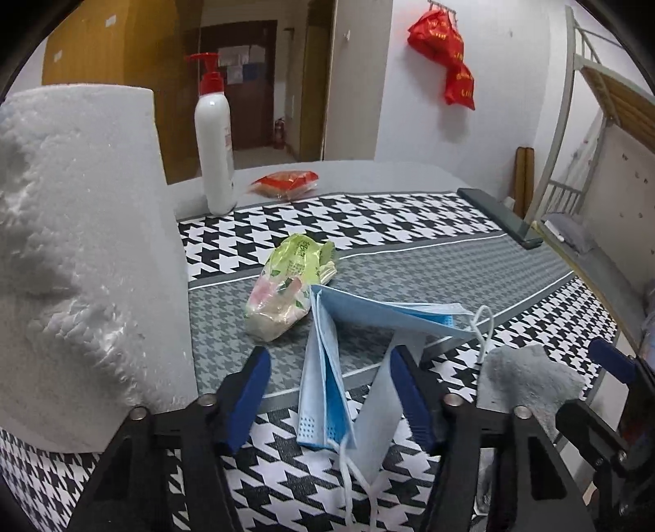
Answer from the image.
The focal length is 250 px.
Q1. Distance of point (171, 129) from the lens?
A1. Its depth is about 146.9 centimetres.

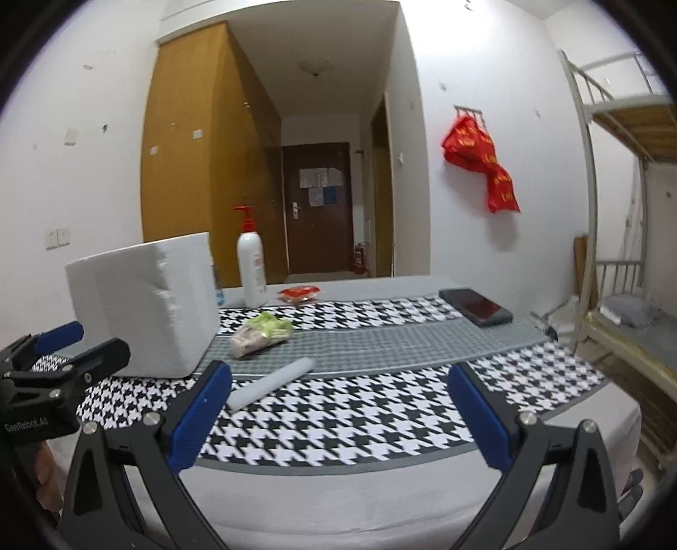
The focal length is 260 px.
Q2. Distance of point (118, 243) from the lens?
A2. Its depth is about 112.0 centimetres.

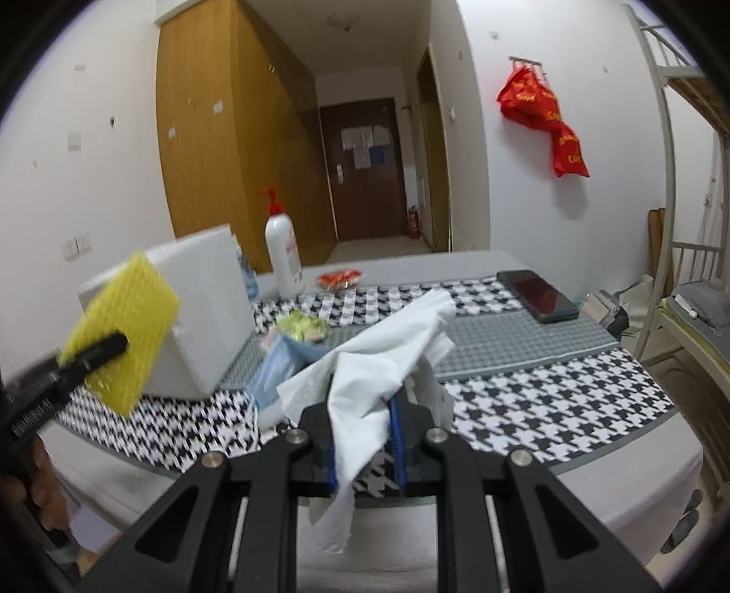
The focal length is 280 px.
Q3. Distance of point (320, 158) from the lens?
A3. Its depth is about 318.4 centimetres.

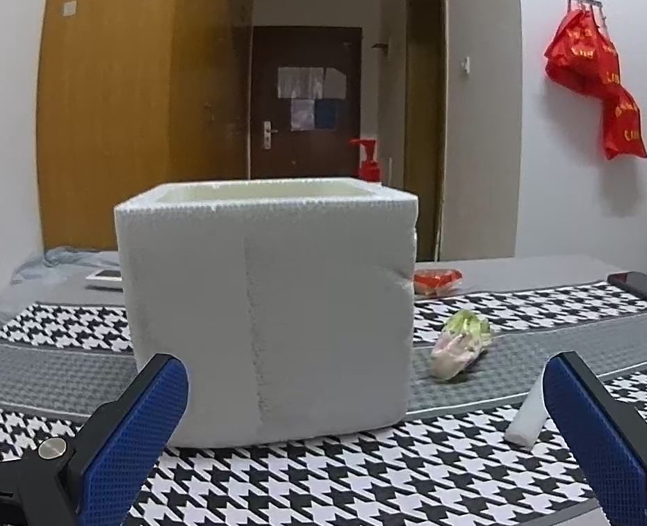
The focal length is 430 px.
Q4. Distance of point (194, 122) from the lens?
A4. Its depth is about 177.5 centimetres.

